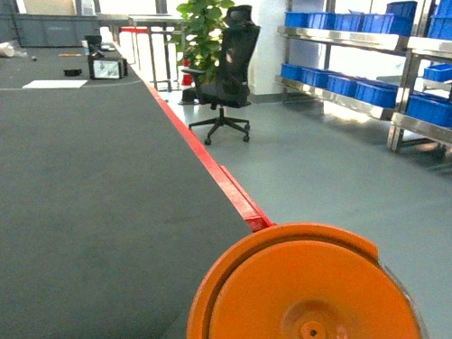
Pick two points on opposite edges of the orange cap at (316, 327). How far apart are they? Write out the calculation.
Actual span ~ 4.2 cm
Edges: (189, 327), (419, 327)
Span in the image = 419 - 189 = 230 px
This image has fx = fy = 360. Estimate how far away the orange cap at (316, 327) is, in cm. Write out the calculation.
Distance = focal length * actual span / span in the image = 360 * 4.2 / 230 = 6.6 cm
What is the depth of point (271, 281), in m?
0.07
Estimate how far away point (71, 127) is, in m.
0.97
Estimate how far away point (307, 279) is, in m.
0.07
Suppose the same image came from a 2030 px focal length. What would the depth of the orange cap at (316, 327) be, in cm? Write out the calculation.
Distance = focal length * actual span / span in the image = 2030 * 4.2 / 230 = 37.1 cm
